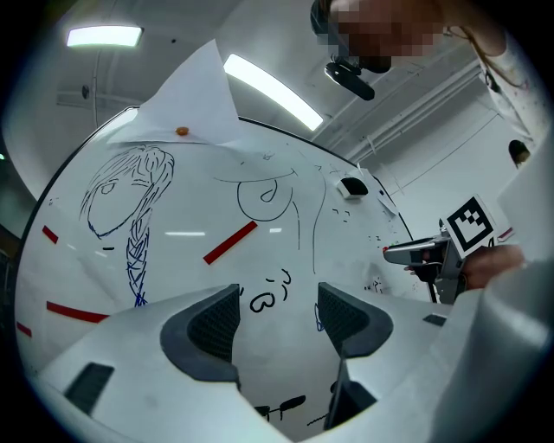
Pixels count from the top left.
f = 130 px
### Is the gap between the camera and pixel (184,200) smaller than 7cm?
A: Yes B: No
B

### Is the gap between the camera and pixel (174,147) smaller than 10cm?
A: Yes B: No
B

### Is the gap between the camera and pixel (374,256) smaller than 60cm?
A: No B: Yes
B

### Is the gap between the camera and pixel (205,175) smaller than 10cm?
A: Yes B: No
B

### Is the gap between the camera and pixel (318,219) smaller than 43cm?
A: Yes B: No
A

